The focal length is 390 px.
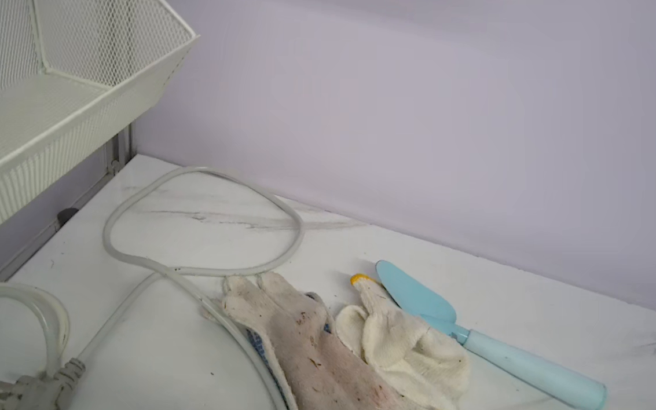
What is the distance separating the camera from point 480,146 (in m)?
0.499

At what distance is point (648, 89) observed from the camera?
0.466 metres

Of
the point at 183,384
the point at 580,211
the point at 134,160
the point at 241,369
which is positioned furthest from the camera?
the point at 580,211

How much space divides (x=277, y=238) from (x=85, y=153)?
0.811 feet

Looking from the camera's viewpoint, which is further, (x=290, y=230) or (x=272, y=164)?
(x=272, y=164)

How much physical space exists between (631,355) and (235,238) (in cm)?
41.0

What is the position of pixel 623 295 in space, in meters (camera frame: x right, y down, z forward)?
(0.357, 0.111, 0.573)

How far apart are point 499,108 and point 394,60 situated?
0.400ft

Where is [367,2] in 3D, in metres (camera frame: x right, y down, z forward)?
(0.033, -0.188, 0.439)

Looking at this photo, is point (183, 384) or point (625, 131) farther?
point (625, 131)

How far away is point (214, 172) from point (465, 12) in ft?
1.013

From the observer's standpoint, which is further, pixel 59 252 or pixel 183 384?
pixel 59 252

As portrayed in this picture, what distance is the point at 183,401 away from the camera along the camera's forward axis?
254mm

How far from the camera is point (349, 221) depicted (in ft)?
1.648

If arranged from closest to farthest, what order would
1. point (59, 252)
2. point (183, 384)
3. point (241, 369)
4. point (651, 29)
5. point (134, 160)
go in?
point (183, 384), point (241, 369), point (59, 252), point (651, 29), point (134, 160)

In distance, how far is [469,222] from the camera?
0.542 meters

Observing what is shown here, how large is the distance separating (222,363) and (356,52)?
33.6 centimetres

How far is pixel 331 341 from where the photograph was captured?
311 millimetres

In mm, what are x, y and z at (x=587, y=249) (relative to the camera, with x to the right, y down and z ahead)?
(301, 55, 548)

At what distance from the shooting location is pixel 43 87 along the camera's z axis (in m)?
0.278

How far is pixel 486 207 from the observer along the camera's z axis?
53.2cm

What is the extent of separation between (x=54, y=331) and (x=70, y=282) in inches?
2.58

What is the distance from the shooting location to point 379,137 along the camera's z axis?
500mm
